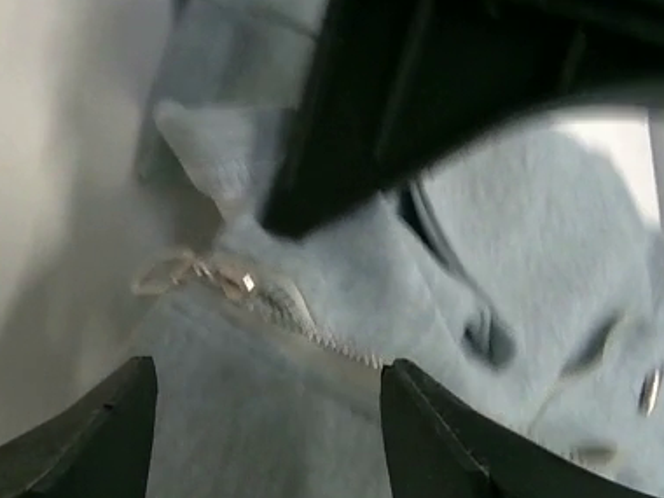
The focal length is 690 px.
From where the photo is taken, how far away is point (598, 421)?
44.8 cm

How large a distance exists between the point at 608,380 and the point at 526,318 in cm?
11.7

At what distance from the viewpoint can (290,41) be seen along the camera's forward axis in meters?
0.296

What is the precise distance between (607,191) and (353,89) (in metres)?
0.348

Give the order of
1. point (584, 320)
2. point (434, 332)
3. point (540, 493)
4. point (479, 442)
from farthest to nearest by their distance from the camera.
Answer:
point (584, 320), point (434, 332), point (479, 442), point (540, 493)

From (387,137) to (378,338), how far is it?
2.16 inches

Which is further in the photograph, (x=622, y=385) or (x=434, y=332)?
(x=622, y=385)

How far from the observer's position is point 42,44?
0.261 meters

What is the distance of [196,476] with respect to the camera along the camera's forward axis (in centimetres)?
17.2

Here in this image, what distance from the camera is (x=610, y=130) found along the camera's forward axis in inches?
26.88

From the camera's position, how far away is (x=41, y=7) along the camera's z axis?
0.867 ft

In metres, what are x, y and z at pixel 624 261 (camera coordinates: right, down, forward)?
(0.200, 0.009, 0.486)

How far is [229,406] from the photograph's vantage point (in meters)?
0.178

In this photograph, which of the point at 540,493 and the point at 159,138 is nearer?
the point at 540,493

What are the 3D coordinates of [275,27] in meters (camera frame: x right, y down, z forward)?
(-0.024, -0.093, 0.291)

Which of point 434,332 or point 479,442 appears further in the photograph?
point 434,332

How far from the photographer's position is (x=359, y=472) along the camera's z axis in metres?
0.177

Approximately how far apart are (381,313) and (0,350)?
13.0 cm

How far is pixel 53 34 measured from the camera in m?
0.266

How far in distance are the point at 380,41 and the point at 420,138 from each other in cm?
2.8

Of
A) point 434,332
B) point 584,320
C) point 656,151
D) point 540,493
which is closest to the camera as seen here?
point 540,493

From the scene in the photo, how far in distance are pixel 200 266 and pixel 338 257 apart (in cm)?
3.9

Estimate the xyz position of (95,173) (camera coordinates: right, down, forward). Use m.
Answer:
(-0.093, -0.030, 0.265)
